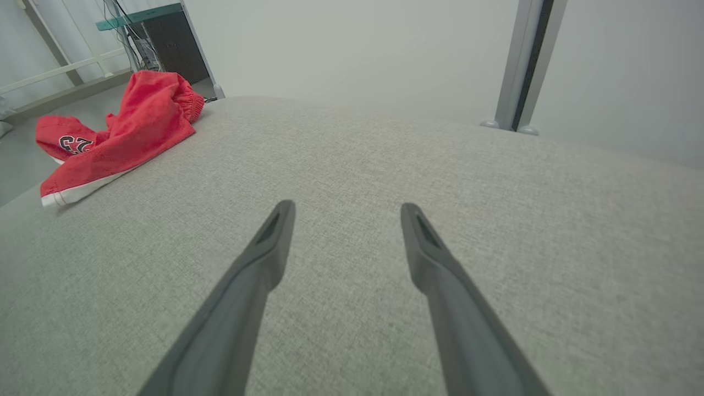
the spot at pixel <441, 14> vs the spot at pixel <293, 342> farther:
spot at pixel <441, 14>
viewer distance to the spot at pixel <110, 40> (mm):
1859
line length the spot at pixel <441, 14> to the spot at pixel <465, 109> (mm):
184
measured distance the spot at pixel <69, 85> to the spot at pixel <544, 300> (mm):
2739
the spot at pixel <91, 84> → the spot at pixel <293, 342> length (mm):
2593
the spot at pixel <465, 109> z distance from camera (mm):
564
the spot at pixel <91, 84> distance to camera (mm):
1818
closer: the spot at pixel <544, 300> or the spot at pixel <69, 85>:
spot at pixel <544, 300>
